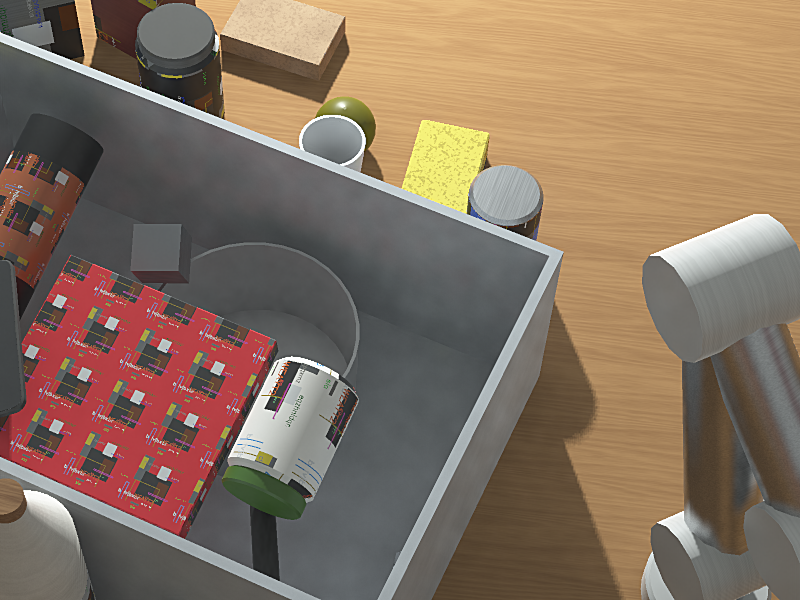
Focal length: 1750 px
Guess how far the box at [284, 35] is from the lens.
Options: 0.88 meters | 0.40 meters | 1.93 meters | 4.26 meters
1.93 meters
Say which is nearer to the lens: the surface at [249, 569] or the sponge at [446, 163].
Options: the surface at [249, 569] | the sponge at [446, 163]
the surface at [249, 569]
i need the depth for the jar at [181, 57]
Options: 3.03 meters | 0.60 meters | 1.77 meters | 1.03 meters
1.77 meters
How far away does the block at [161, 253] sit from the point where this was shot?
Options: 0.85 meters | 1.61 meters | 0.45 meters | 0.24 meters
1.61 meters
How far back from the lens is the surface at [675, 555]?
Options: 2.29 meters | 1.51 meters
1.51 meters
